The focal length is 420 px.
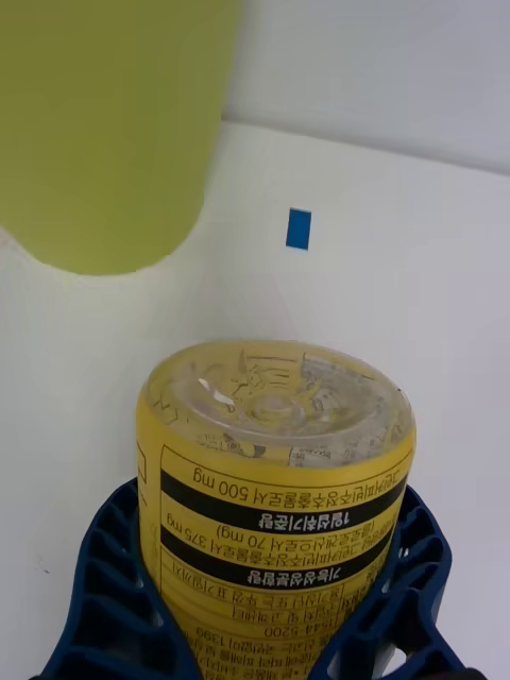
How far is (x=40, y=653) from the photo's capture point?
0.230m

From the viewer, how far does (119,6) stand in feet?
0.407

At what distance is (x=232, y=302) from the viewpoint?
312 millimetres

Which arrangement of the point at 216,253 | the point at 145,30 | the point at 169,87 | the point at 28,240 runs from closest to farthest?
the point at 145,30 → the point at 169,87 → the point at 28,240 → the point at 216,253

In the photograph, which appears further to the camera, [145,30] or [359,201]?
[359,201]

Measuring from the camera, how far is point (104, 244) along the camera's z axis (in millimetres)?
262

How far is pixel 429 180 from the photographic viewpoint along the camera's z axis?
379mm

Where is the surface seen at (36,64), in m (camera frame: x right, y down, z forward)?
(-0.068, -0.089, 0.131)

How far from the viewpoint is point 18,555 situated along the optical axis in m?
0.243

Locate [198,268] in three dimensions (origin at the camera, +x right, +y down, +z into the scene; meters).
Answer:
(-0.040, -0.057, 0.317)

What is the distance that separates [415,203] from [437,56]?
0.356 ft

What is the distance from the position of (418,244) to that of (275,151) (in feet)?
0.482

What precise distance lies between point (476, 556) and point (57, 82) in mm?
351

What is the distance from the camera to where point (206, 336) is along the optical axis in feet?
0.990

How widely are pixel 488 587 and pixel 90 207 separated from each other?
0.344 meters

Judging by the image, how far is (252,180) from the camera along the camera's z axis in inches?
13.73

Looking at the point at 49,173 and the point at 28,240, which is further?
the point at 28,240

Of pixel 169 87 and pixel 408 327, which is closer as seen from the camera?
pixel 169 87

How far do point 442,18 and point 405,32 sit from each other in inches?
0.94

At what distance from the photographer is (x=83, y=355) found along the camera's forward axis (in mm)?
284

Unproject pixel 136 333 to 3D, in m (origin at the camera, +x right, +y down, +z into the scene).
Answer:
(-0.080, -0.007, 0.295)

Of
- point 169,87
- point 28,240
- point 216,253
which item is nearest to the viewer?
point 169,87

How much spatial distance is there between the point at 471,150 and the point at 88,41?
373 mm
